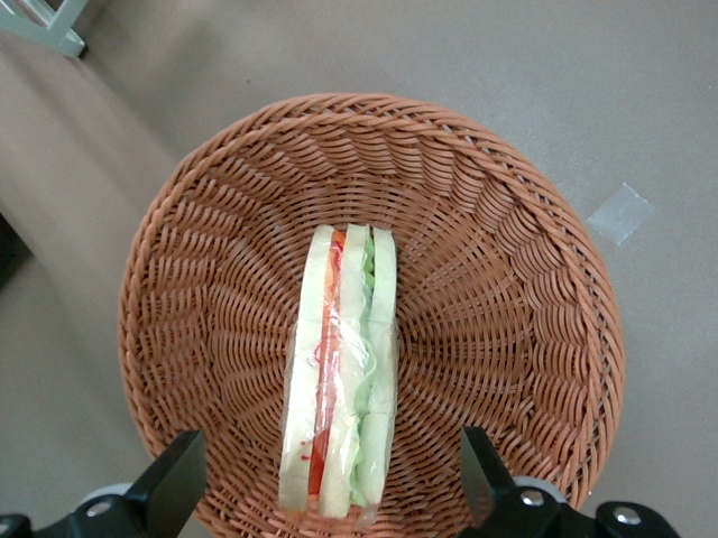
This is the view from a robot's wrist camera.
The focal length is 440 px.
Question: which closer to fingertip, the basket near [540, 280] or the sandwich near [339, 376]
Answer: The sandwich.

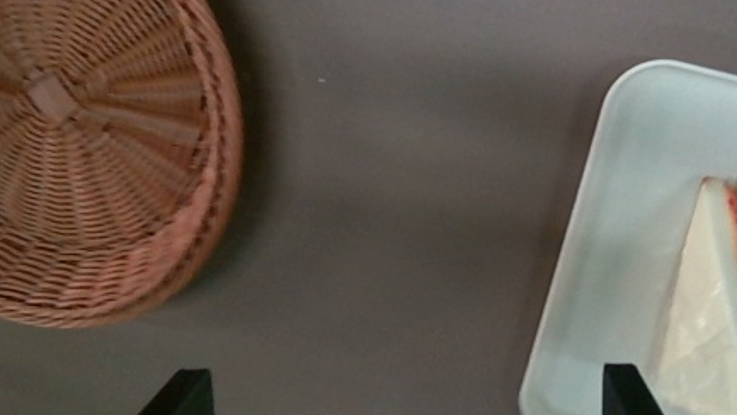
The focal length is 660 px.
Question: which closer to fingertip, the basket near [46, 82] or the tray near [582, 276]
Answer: The tray.

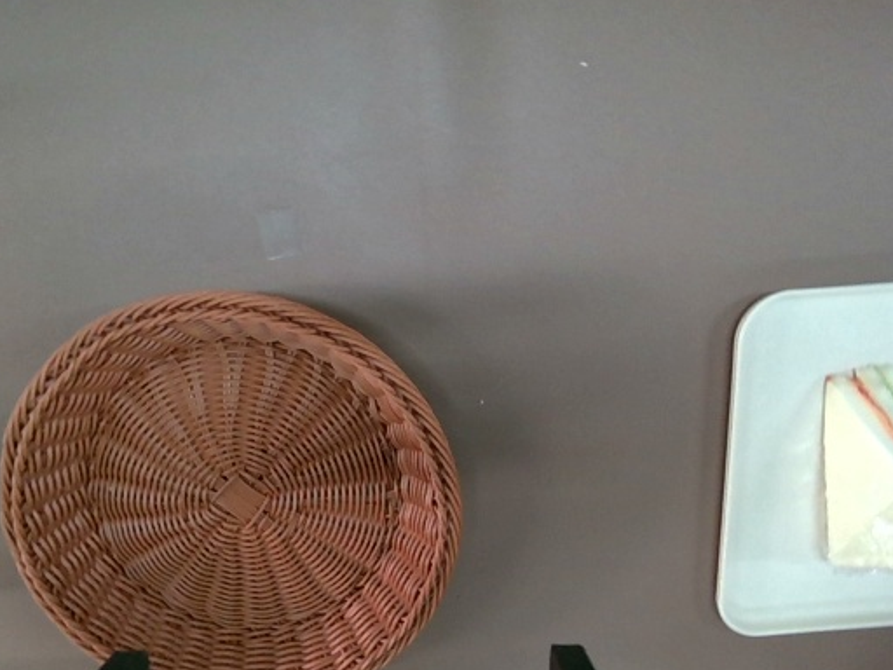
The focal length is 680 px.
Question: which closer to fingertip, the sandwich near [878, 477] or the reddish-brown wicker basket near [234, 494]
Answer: The reddish-brown wicker basket.

